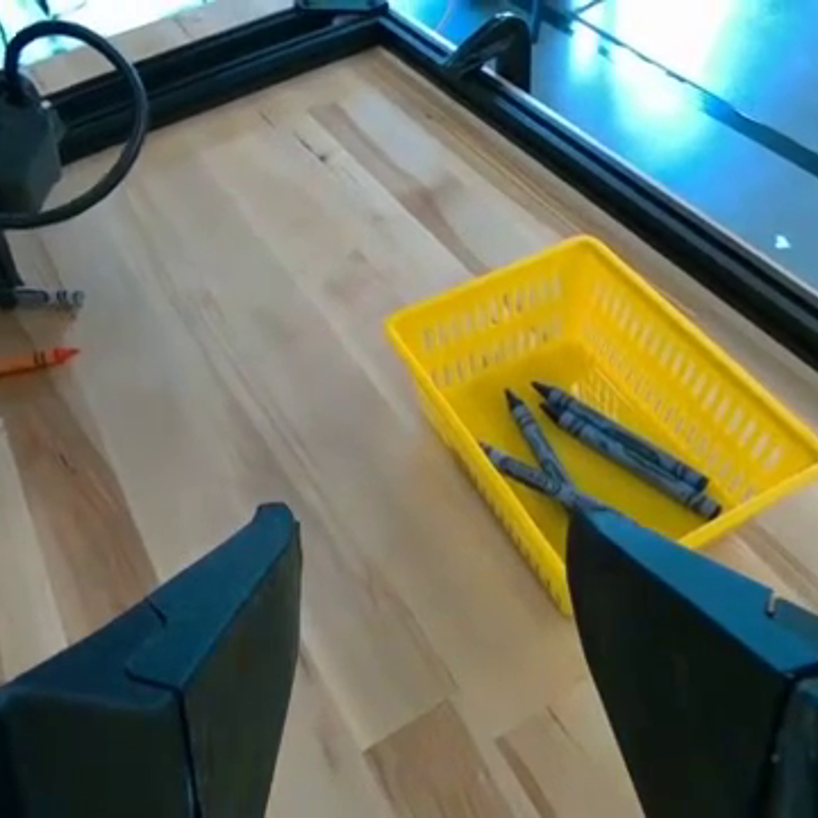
Robot, how far are your fingertips from the yellow bin at pixel (612, 410)? Give it in centimeters.

roughly 26.6 cm

